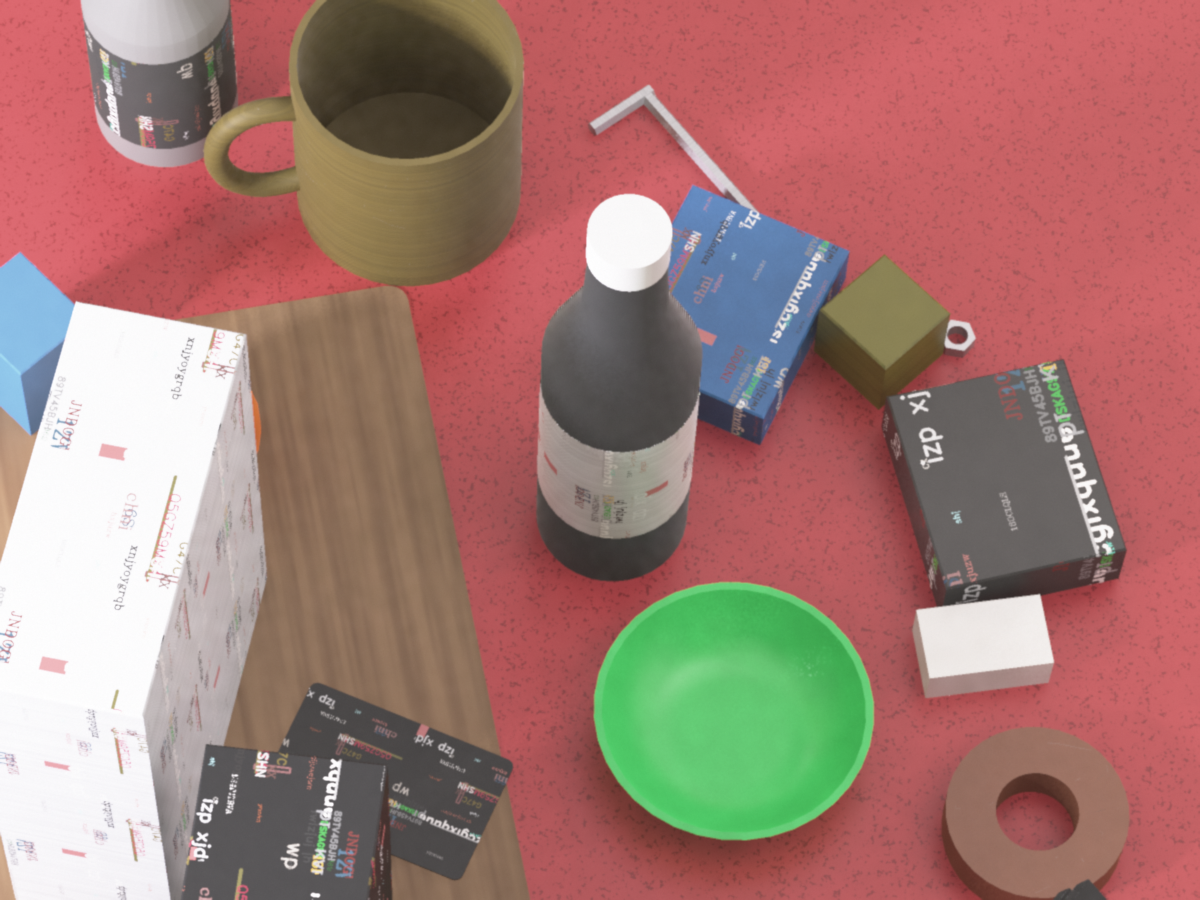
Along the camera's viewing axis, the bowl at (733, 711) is 6 ft out.
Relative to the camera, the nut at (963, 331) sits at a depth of 6 ft.
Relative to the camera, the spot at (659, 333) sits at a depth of 6 ft.
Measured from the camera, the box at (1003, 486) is 6 ft away.
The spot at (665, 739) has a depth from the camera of 6 ft.
